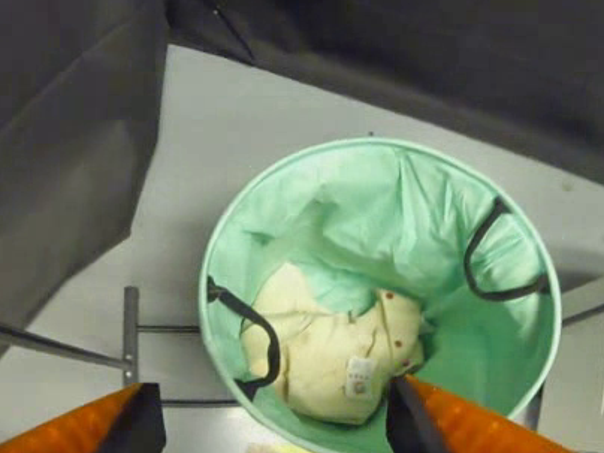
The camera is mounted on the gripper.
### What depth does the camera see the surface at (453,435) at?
12.1 cm

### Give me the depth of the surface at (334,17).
88.3 cm

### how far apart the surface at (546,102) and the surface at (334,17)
53.2 cm

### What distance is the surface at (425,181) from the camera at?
61.9 cm

